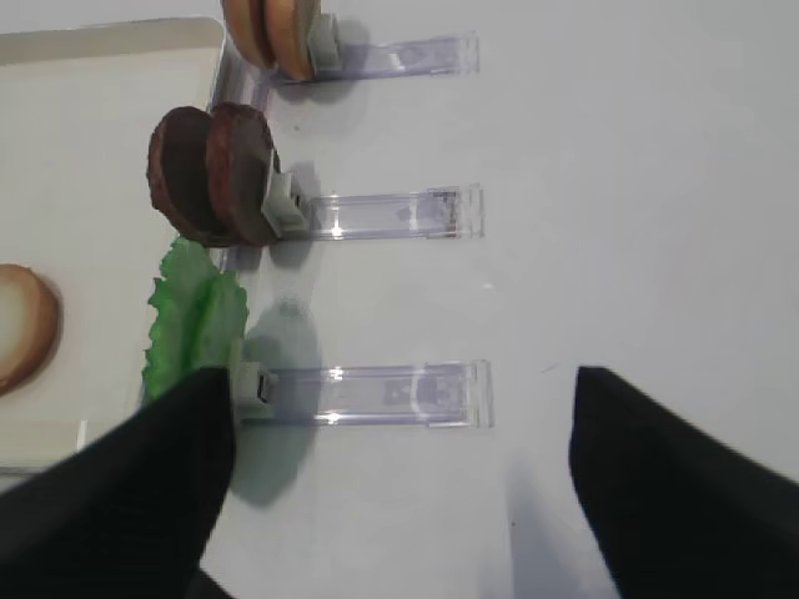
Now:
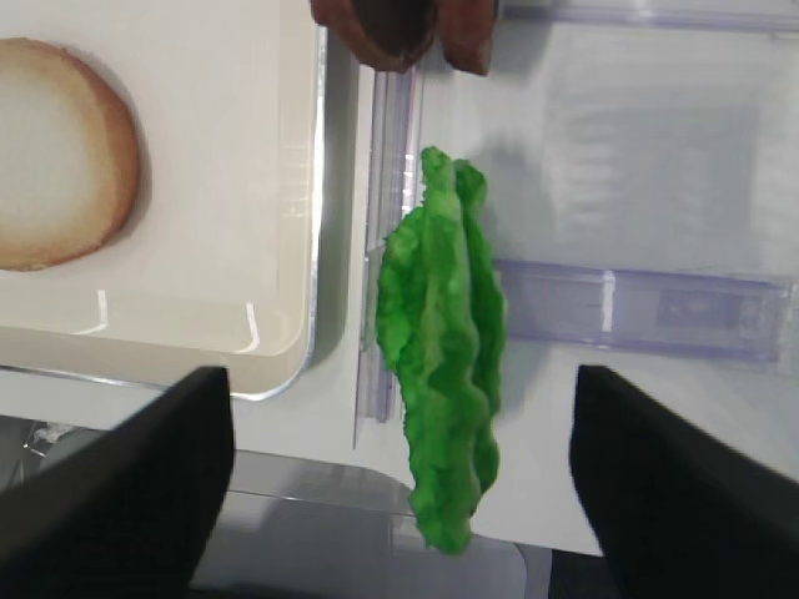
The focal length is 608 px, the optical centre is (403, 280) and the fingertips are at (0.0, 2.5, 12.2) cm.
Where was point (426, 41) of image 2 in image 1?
[229, 235]
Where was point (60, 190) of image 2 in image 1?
out of view
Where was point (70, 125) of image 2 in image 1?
[17, 303]
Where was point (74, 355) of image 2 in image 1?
out of view
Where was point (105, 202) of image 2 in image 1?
[21, 349]
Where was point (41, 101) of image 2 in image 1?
[4, 292]
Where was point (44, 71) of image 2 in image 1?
[13, 277]
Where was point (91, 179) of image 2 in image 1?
[18, 335]
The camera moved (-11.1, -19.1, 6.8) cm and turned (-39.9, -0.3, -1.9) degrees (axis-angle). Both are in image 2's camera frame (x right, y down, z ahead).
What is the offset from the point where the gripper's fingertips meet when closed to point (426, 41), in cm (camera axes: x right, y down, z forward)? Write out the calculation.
In image 1: (229, 235)
Lens distortion: small
With the camera's turn undone = (229, 235) rotated by (39.9, 0.3, 1.9) degrees = (176, -319)
Shift in y = -319 - 41 = -360 px
Pixels from centre = -319 - 280 = -599 px
Depth = (focal length · move down - pixels from centre · move ahead) / shift = (608 · (-19.1) - (-599) · 6.8) / (-360) = (-11612.8 - (-4073.2)) / (-360) = -7539.6 / (-360) = 20.9 cm
Right of the camera = (x - centre x) · depth / focal length = (426 - 403) · 20.9 / 608 = 0.8 cm
Down from the camera = (y - centre y) · depth / focal length = (41 - 280) · 20.9 / 608 = -8.2 cm
Offset = (right, down, depth) - fingertips = (0.8, -8.2, 20.9) - (0.0, 2.5, 12.2) = (0.8, -10.7, 8.7) cm
Between the fingers? no
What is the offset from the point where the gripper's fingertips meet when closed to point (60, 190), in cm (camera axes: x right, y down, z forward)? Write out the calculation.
In image 1: out of view, so can't triangulate
Depth by eye ≈ 25.4 cm
Right of the camera = (x - centre x) · depth / focal length = (60 - 403) · 25.4 / 608 = -14.3 cm
Down from the camera = (y - centre y) · depth / focal length = (190 - 280) · 25.4 / 608 = -3.8 cm
Offset = (right, down, depth) - fingertips = (-14.3, -3.8, 25.4) - (0.0, 2.5, 12.2) = (-14.3, -6.3, 13.2) cm
Between the fingers? no
